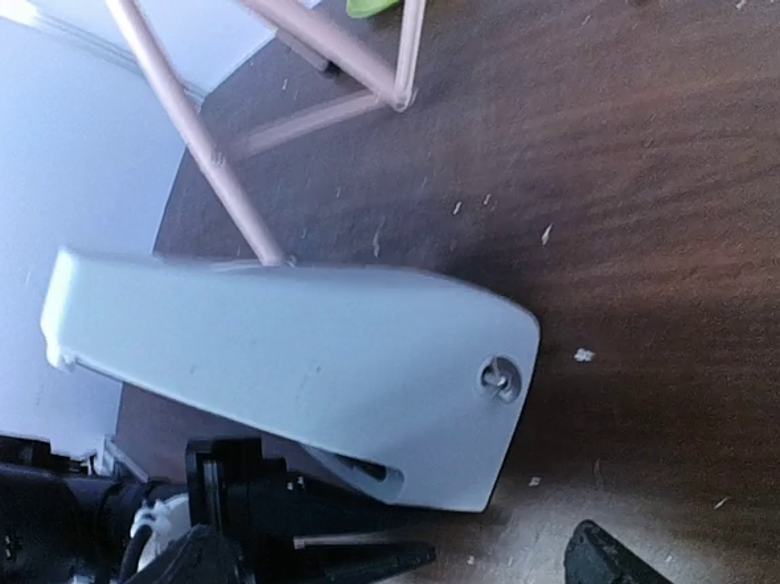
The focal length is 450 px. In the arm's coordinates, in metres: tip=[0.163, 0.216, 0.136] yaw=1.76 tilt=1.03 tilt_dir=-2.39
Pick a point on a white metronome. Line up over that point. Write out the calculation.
White metronome: at (302, 383)
Going straight down, the gripper lands at: (579, 510)
Error right in the image ≈ -0.045 m
Error up in the image ≈ 0.050 m
Image right, in the arm's axes = (cos(yaw), sin(yaw)) = (cos(1.76), sin(1.76)) = (-0.188, 0.982)
Image up, in the arm's axes = (-sin(yaw), cos(yaw)) = (-0.982, -0.188)
Move = error right × image right + error up × image up = -0.045 × (-0.188, 0.982) + 0.050 × (-0.982, -0.188) = (-0.041, -0.054) m
New position = tip + move = (0.163, 0.216) + (-0.041, -0.054) = (0.122, 0.162) m
Length of the move = √((-0.041)² + (-0.054)²) = 0.068 m
Lined up already (within 0.02 m)? 0.068 ≥ 0.02, so no
